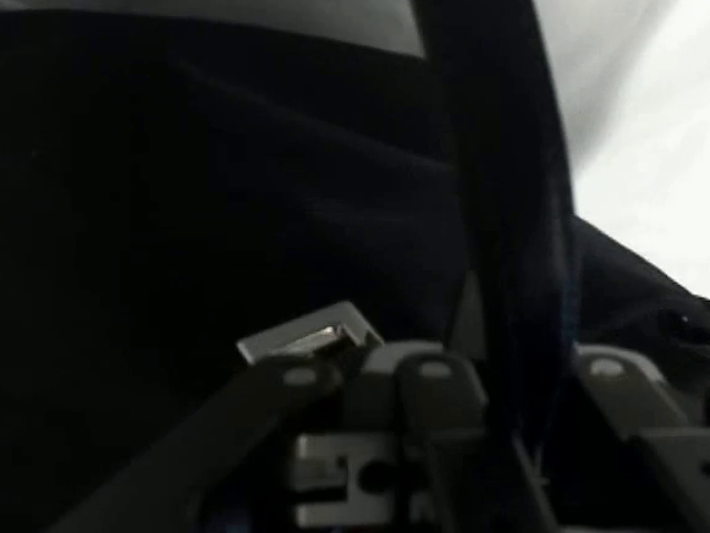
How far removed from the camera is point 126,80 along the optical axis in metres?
0.237

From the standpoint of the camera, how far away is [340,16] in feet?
1.009

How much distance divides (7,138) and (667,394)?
0.570 feet

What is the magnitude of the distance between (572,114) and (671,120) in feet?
0.157

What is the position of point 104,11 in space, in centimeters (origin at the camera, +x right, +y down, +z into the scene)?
(-7.6, -7.7, 26.5)

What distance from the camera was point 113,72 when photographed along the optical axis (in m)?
0.238

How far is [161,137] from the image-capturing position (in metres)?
0.226

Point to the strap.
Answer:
(483,43)

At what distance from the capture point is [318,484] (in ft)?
0.397

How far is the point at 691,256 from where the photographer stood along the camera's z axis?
45.4 cm

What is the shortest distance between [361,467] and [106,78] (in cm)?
15.6

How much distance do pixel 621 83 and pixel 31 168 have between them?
24.0 cm

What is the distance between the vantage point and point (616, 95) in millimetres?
366

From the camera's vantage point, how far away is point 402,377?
0.413 ft

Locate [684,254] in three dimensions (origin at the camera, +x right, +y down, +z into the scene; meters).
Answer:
(0.164, -0.006, 0.452)

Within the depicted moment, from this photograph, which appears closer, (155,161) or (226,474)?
(226,474)
